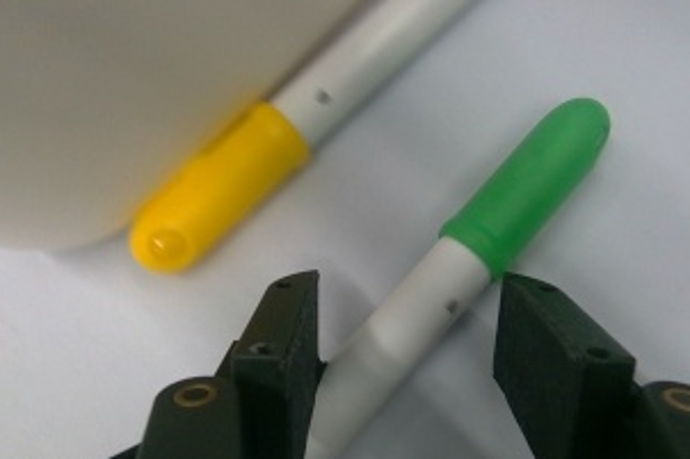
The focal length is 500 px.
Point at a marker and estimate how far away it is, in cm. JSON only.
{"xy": [225, 181], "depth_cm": 11.5}
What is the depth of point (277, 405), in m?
0.069
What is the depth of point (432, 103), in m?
0.131
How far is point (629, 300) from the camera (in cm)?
11.6
